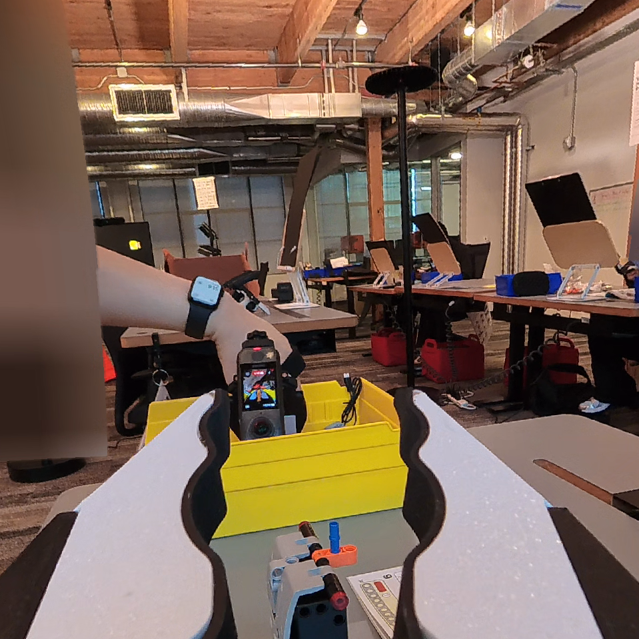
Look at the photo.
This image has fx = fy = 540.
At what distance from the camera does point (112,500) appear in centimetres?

9.0

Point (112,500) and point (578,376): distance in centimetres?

391.3

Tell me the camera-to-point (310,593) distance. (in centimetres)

22.5

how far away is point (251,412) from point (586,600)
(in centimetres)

48.1

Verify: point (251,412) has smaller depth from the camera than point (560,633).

nope

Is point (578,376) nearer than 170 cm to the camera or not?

nope

